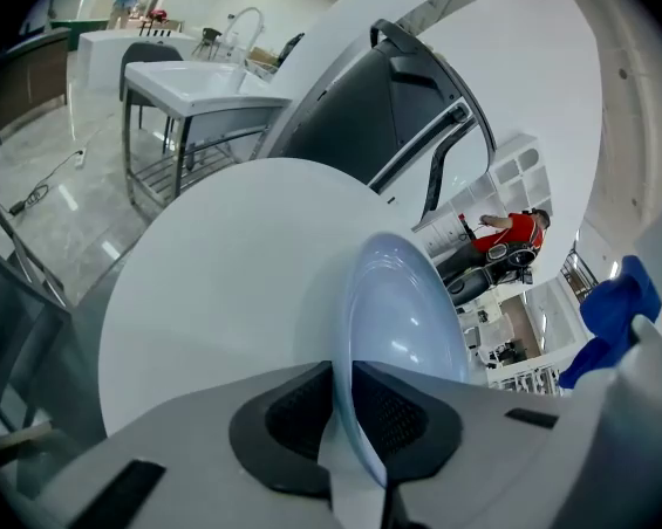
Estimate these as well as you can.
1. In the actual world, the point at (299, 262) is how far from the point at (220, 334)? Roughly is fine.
7 centimetres
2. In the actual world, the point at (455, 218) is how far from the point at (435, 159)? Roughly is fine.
110 centimetres
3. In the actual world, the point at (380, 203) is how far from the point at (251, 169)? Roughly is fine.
23 centimetres
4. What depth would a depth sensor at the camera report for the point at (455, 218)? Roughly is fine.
135 centimetres
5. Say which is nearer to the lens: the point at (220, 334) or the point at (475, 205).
The point at (220, 334)
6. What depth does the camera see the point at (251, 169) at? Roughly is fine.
14 centimetres
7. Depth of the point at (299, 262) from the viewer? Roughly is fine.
14 centimetres
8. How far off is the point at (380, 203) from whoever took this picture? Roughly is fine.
30 centimetres
